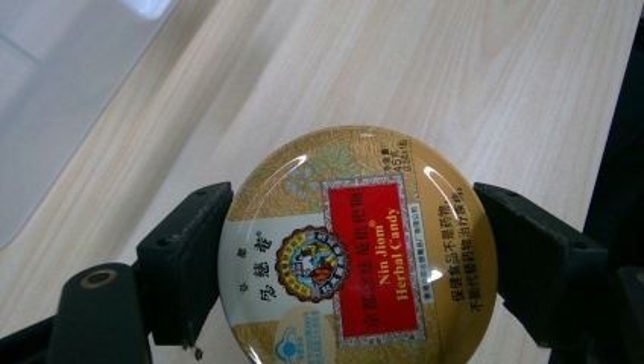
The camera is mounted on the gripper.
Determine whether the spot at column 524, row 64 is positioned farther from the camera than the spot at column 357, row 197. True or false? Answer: True.
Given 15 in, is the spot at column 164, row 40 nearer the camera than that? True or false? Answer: True.
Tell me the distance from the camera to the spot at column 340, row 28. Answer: About 6.9 in.
